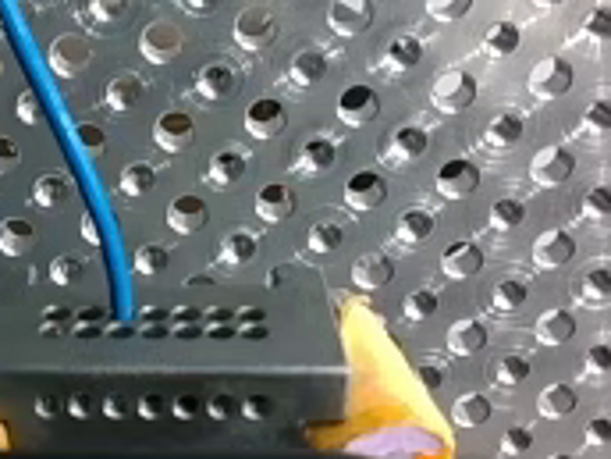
camera-to-point (193,225) distance:
25 centimeters
camera-to-black connector at (150,361) distance:
12 centimeters
camera-to-point (509,104) distance:
24 centimeters
camera-to-point (445,450) distance:
13 centimeters
camera-to-point (108,76) distance:
23 centimeters
